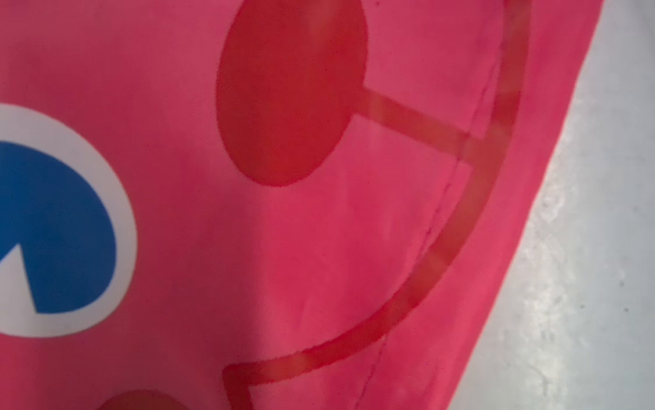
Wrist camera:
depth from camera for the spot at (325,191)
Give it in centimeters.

8.7 cm.

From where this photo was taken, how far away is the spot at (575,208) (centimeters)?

9.1 cm.

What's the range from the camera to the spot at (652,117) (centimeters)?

9.1 cm.

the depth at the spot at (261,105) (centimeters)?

8.8 cm.

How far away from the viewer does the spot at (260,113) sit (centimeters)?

8.8 cm.

